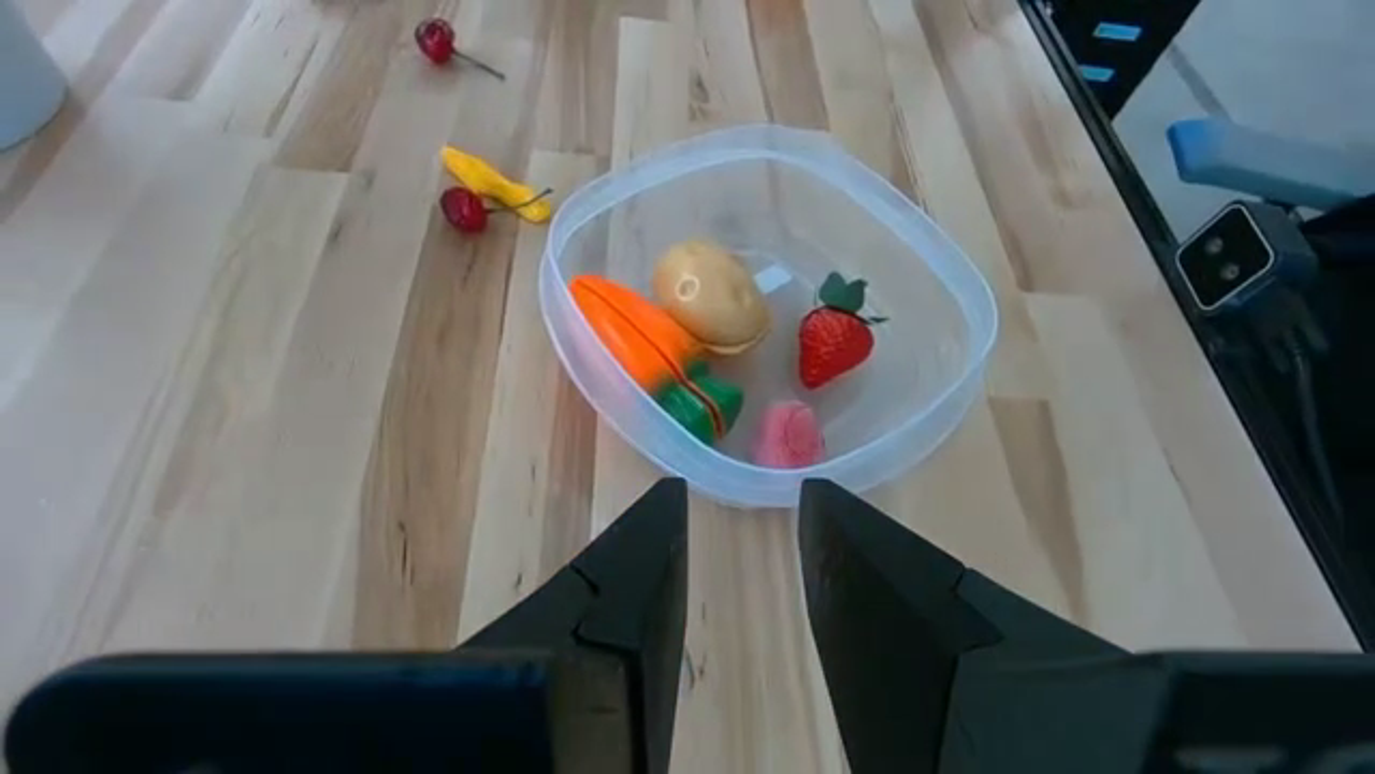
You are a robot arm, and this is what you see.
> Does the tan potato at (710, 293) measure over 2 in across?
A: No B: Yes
A: No
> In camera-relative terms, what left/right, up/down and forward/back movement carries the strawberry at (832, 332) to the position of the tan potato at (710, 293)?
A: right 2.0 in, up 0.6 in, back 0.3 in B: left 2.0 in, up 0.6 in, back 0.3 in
B: left 2.0 in, up 0.6 in, back 0.3 in
